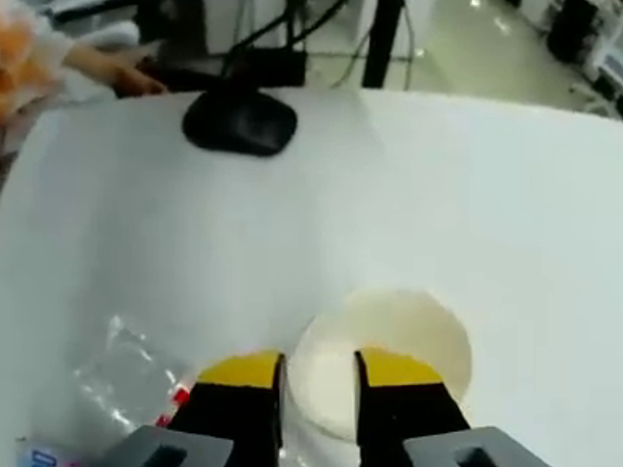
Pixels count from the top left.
Is a mouse in the frame? Return JSON.
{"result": true}
please estimate depth for the spot at pixel (466, 225)
[centimetres] Return JSON.
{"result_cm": 25.3}
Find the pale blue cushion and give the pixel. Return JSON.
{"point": null}
